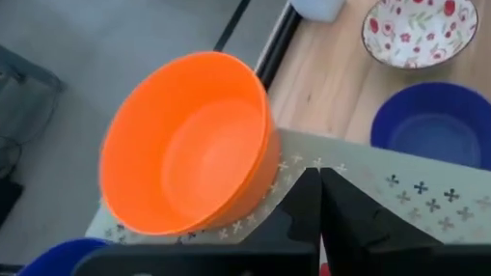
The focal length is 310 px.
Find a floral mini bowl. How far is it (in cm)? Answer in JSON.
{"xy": [420, 22], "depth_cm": 39.5}
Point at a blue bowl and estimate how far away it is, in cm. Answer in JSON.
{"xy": [437, 123], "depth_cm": 34.6}
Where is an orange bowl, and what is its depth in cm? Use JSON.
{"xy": [190, 157], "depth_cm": 23.1}
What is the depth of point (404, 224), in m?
0.066
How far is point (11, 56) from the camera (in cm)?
220.4
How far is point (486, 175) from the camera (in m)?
0.170
